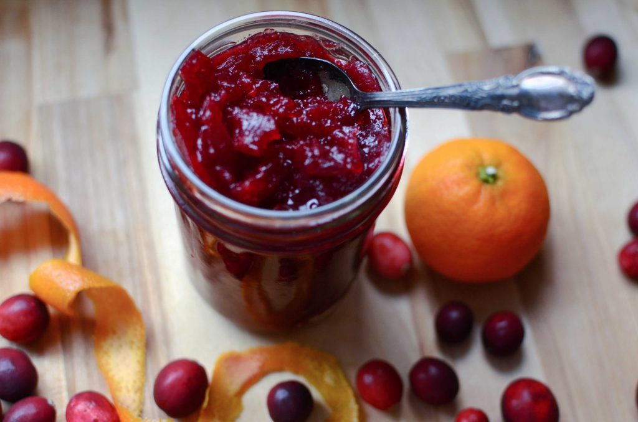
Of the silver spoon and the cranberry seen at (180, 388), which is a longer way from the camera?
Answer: the cranberry
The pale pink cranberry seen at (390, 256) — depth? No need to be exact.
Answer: 428 millimetres
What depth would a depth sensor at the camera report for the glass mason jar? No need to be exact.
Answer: 343 millimetres
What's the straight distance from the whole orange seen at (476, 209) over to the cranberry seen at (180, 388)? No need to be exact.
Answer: 136 millimetres
